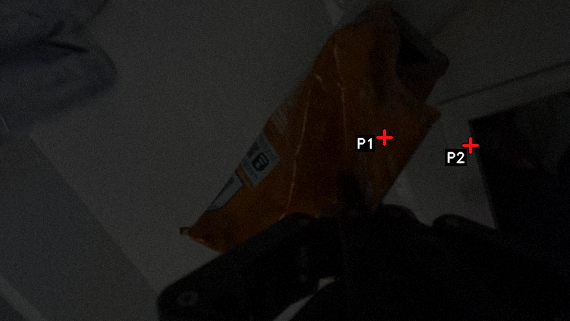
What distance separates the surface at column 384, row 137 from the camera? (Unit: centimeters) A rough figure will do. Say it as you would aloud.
twelve centimetres

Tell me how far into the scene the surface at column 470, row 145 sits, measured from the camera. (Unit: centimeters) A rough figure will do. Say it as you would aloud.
twenty-four centimetres

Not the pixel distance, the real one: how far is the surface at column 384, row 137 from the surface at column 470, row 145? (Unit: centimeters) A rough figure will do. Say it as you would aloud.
sixteen centimetres

